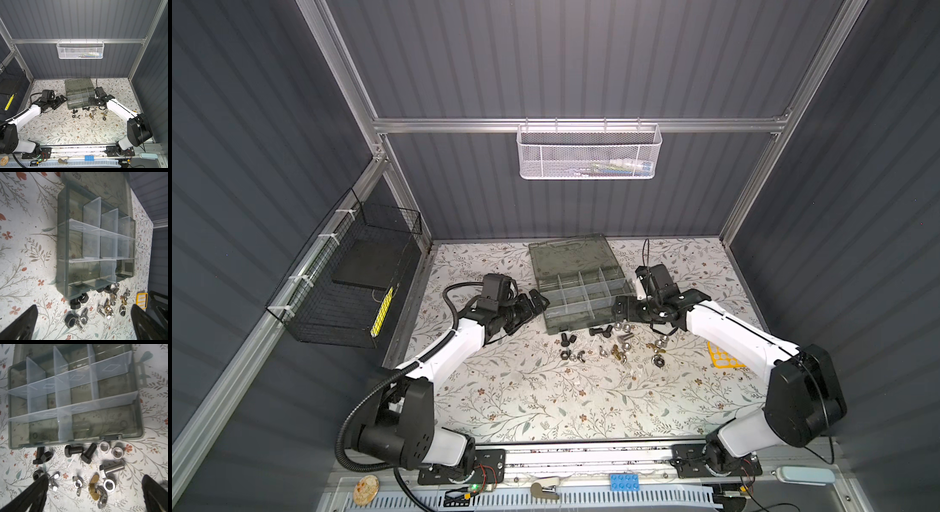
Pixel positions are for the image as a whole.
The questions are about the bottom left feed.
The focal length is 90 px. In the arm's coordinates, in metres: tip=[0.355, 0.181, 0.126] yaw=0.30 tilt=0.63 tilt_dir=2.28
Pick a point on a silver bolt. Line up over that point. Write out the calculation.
Silver bolt: at (112, 468)
Going straight down, the gripper lands at: (109, 456)
Offset right in the picture ~ 0.007 m
Offset up in the picture ~ -0.020 m
Picture right, in the arm's axes = (cos(yaw), sin(yaw)) = (cos(0.30), sin(0.30)) = (0.955, 0.296)
Picture up, in the arm's axes = (-sin(yaw), cos(yaw)) = (-0.296, 0.955)
Move = offset right * picture right + offset up * picture up = 0.007 * (0.955, 0.296) + (-0.020) * (-0.296, 0.955) = (0.013, -0.017) m
New position = tip + move = (0.355, 0.181) + (0.013, -0.017) = (0.368, 0.164) m
Length of the move = sqrt(0.013**2 + (-0.017)**2) = 0.021 m
Lined up before the move (within 0.02 m)? 0.021 >= 0.02, so no
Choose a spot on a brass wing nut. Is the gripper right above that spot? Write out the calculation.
Brass wing nut: at (93, 487)
Going straight down, the gripper lands at: (109, 456)
Offset right in the picture ~ -0.033 m
Offset up in the picture ~ -0.061 m
Picture right, in the arm's axes = (cos(yaw), sin(yaw)) = (cos(0.30), sin(0.30)) = (0.955, 0.296)
Picture up, in the arm's axes = (-sin(yaw), cos(yaw)) = (-0.296, 0.955)
Move = offset right * picture right + offset up * picture up = -0.033 * (0.955, 0.296) + (-0.061) * (-0.296, 0.955) = (-0.013, -0.068) m
New position = tip + move = (0.355, 0.181) + (-0.013, -0.068) = (0.342, 0.113) m
Length of the move = sqrt((-0.013)**2 + (-0.068)**2) = 0.069 m
Lined up (within 0.02 m)? 0.069 >= 0.02, so no
